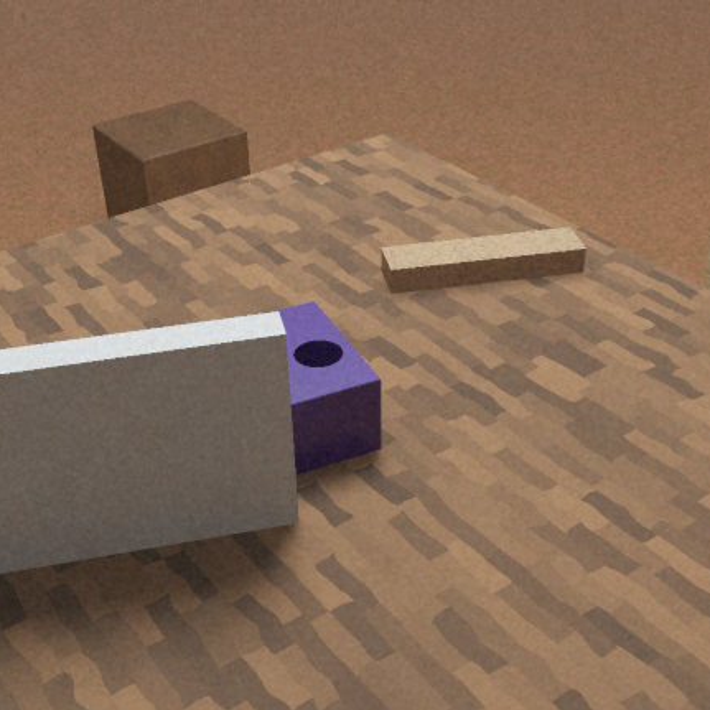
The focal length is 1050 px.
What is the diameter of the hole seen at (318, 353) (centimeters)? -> 2.9
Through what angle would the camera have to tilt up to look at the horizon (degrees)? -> 34
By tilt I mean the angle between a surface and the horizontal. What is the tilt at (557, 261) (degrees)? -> 89
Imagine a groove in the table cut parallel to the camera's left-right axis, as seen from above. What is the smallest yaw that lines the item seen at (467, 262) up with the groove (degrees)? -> 10
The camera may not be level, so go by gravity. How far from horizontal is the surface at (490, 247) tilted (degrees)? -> 0
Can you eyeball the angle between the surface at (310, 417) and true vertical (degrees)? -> 0
